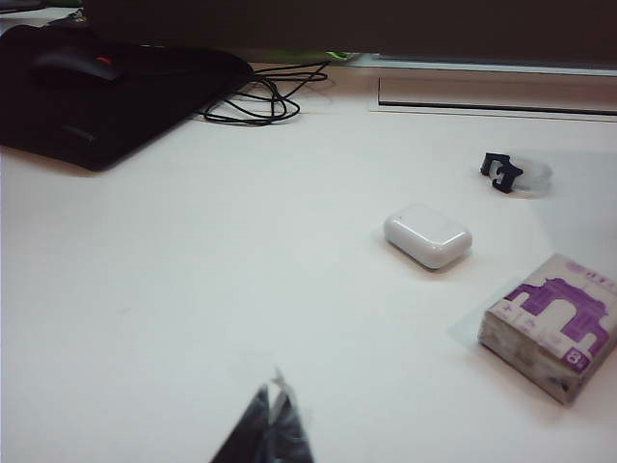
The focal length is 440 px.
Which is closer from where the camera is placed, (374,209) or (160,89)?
(374,209)

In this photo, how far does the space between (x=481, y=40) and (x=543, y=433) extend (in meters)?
0.52

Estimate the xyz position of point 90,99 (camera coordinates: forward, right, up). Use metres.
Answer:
(0.466, -0.240, 0.141)

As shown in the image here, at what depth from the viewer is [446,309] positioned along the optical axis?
269 millimetres

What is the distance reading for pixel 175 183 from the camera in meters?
0.38

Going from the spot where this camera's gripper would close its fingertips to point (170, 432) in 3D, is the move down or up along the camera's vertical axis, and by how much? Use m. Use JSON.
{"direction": "down", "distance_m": 0.057}

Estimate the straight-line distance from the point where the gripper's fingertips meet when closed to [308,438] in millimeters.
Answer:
126

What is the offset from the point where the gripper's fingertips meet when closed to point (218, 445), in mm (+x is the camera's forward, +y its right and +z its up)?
(109, -36, -61)

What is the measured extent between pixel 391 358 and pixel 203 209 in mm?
192

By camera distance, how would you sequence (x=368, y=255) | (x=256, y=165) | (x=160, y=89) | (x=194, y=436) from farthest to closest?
(x=160, y=89) > (x=256, y=165) > (x=368, y=255) > (x=194, y=436)

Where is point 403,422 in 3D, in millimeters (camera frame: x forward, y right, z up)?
(213, 42, -92)

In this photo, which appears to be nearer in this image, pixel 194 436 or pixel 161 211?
pixel 194 436

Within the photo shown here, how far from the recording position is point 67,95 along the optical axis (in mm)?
471

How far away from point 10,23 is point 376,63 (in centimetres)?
66.8

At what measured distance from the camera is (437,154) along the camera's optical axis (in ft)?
1.39

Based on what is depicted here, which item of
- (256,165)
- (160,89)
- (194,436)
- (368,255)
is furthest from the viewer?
(160,89)

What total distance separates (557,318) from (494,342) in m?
0.03

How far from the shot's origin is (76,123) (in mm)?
422

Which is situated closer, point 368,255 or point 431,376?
point 431,376

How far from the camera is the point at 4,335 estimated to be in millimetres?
253

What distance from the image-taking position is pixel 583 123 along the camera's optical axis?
478 mm

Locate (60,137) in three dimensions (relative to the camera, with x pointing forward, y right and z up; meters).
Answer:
(0.400, -0.233, 0.087)

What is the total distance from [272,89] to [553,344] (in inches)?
17.14

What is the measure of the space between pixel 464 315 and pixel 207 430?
0.16 metres

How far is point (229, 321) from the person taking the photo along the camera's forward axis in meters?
0.26

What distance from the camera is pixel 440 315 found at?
0.869 feet

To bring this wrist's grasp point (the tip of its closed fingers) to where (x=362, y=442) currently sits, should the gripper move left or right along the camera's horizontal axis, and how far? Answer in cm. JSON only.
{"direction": "right", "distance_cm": 3.1}
